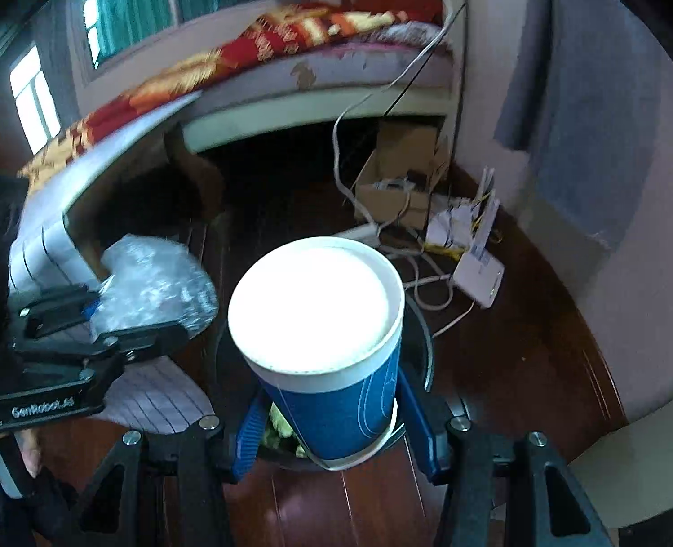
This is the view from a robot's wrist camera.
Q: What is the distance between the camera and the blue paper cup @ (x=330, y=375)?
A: About 0.065 m
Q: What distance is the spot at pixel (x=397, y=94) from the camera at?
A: About 0.661 m
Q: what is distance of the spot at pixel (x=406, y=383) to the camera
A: About 0.098 m
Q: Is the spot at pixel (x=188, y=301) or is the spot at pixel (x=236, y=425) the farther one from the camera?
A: The spot at pixel (x=188, y=301)
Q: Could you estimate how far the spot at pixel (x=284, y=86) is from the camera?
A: About 0.587 m
